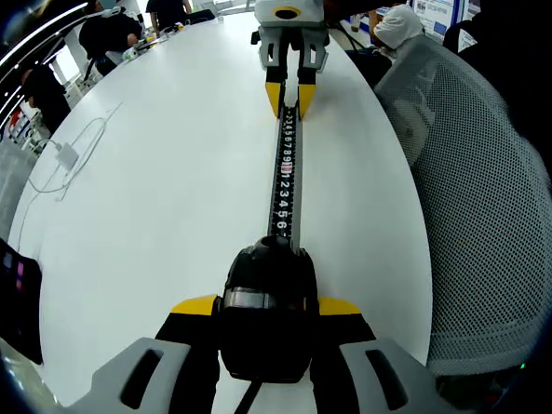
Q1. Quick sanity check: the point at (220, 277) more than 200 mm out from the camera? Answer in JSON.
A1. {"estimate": false}

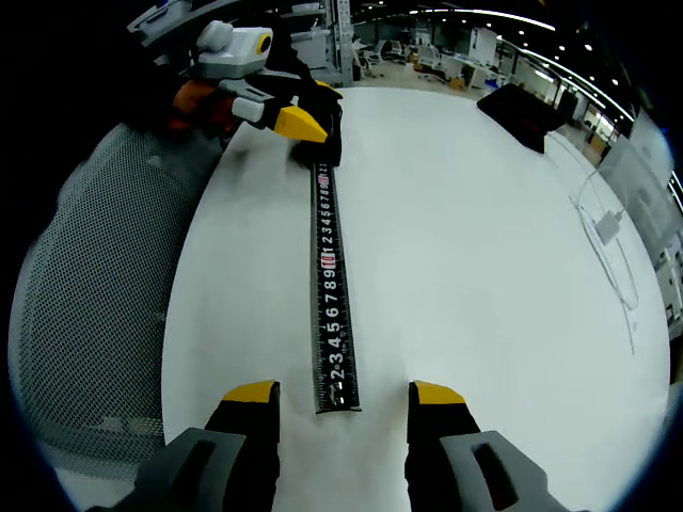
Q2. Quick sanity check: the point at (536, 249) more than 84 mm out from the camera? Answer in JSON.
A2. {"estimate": true}

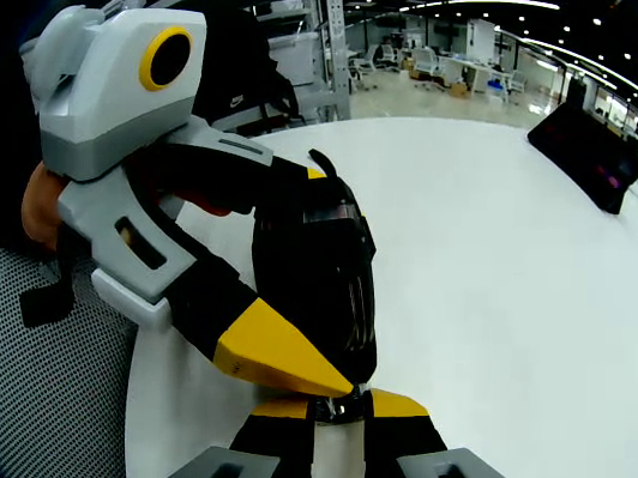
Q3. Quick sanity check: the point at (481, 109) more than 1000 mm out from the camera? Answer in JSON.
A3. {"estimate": true}

